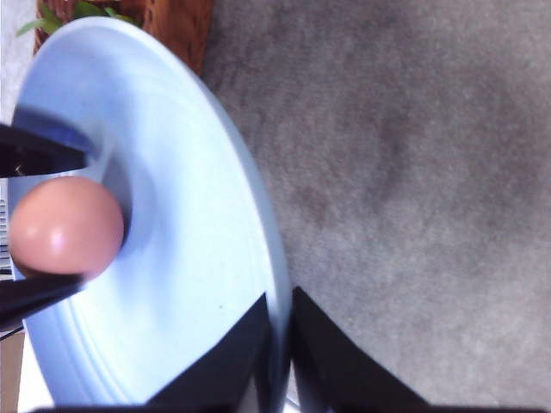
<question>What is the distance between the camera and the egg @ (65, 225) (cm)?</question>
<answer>16.4</answer>
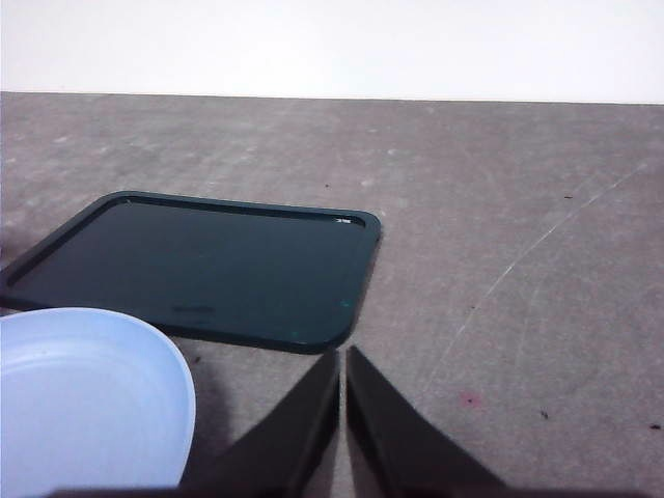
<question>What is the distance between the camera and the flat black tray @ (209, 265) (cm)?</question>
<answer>35.4</answer>
